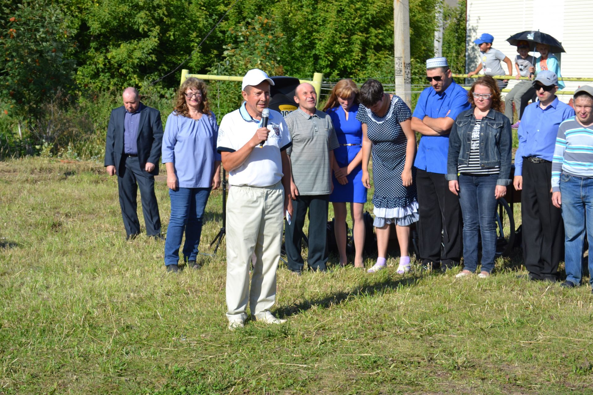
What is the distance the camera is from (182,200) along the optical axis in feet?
24.2

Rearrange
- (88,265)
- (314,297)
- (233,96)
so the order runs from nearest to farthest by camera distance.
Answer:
(314,297) < (88,265) < (233,96)

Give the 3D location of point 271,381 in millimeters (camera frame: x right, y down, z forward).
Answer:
(-173, 1252, 4594)

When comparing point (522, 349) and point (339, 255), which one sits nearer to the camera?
point (522, 349)

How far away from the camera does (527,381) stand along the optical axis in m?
4.59

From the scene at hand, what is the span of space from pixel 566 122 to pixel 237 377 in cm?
393

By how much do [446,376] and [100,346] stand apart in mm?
2591

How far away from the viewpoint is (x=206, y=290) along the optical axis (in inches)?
263

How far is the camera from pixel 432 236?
751cm

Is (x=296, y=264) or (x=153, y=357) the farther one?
(x=296, y=264)

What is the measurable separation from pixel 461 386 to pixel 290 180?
7.39 ft

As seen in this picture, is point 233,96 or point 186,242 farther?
point 233,96

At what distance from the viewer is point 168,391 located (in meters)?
4.43

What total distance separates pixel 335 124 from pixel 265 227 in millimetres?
2593

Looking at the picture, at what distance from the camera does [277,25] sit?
58.2ft

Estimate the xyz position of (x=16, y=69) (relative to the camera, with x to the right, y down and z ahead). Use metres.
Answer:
(-6.21, -2.84, 15.02)

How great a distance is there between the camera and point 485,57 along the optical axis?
42.0 ft

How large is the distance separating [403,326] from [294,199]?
87.4 inches

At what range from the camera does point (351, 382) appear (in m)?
4.57

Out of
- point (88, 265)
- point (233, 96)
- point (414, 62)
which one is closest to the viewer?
point (88, 265)

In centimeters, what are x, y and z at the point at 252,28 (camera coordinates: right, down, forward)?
(-110, -419, 1672)

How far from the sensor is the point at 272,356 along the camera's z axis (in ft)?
16.4

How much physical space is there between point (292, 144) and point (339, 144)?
589 millimetres
